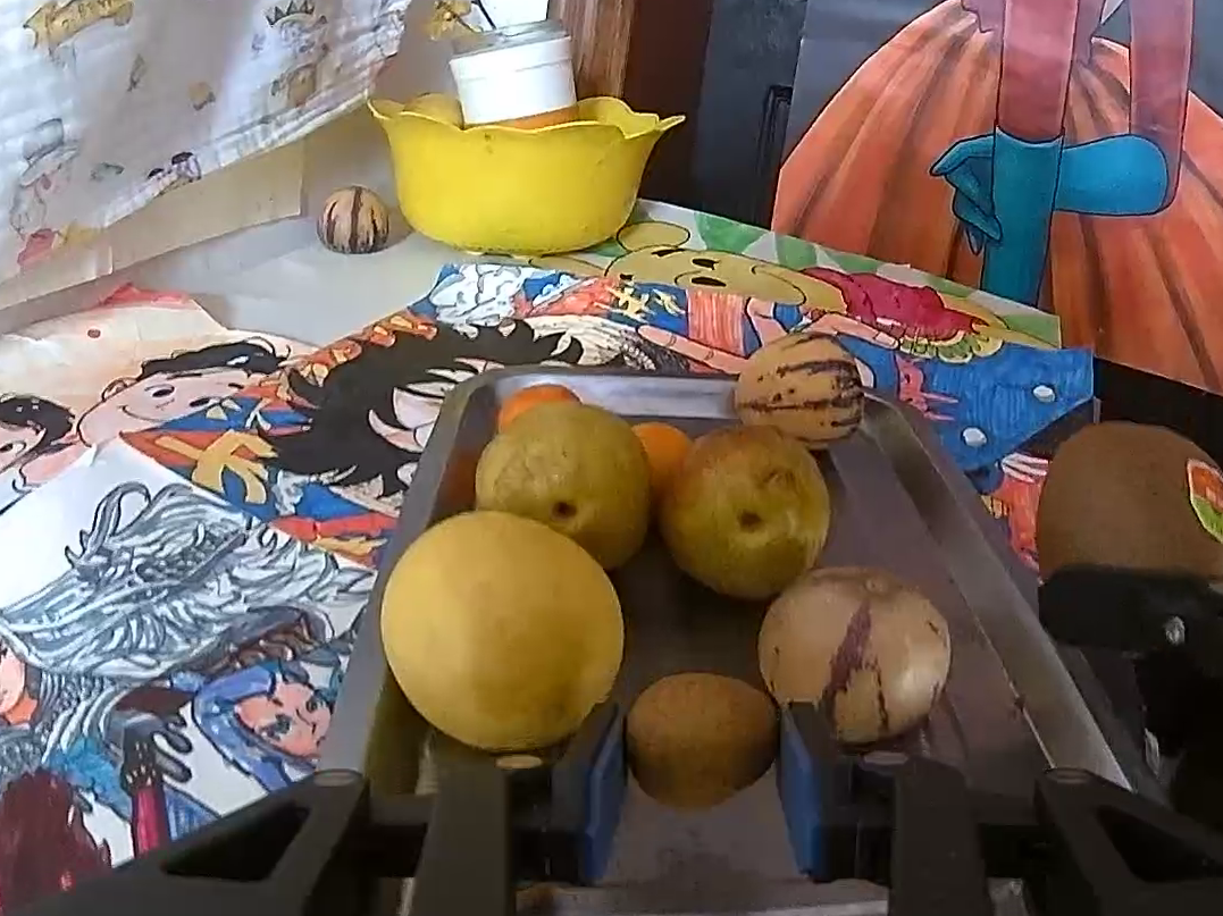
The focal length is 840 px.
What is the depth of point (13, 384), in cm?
30.6
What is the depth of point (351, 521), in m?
0.270
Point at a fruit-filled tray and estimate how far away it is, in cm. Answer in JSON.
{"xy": [715, 883], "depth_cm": 17.4}
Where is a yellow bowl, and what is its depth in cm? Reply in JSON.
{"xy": [526, 191], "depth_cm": 49.6}
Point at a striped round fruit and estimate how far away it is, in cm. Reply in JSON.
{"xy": [797, 386], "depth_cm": 32.2}
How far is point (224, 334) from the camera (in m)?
0.394
